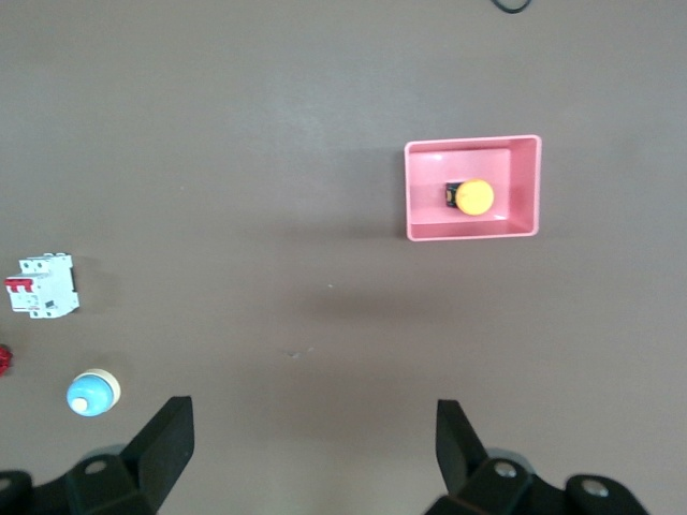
**What two moves in the plane normal to the approach direction would put the TCP in line with the yellow button? Measure in centimeters.**
Right by 15.1 cm, up by 9.8 cm

**Lateral offset direction of the pink bin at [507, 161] relative to the TCP: left or right?**
Right

**To point directly at the pink bin, which way does the arm need to shift in the wrist camera view, upward or downward?**
Up

**Find the distance between the yellow button and the camera. Measure in centimeters.**
43.9 cm

